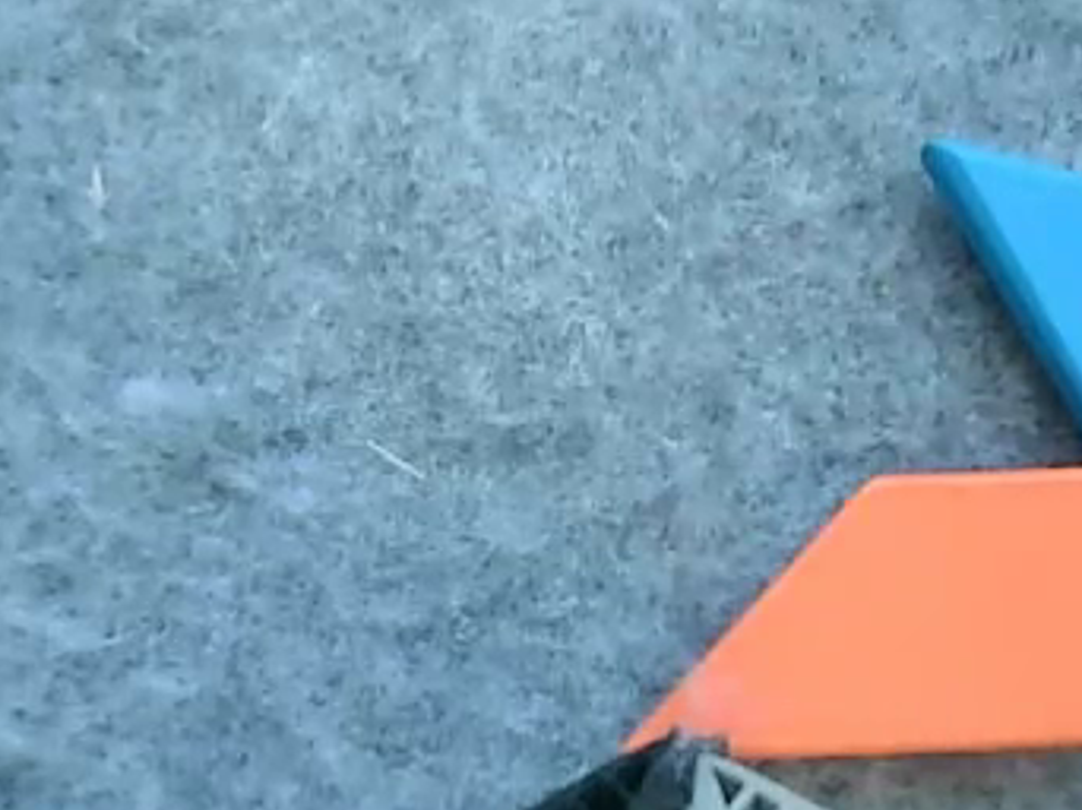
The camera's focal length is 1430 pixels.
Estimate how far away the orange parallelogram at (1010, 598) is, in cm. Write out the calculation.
Real size ≈ 2.5 cm
Edge pixels: (1005, 469), (1016, 747)
Apparent size = √((1016 − 1005)² + (747 − 469)²) = 278 px
Distance = focal length × real size ÷ apparent size = 1430 × 2.5 ÷ 278 = 12.9 cm
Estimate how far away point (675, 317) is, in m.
0.139
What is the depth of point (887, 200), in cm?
14.0
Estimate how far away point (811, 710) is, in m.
0.126
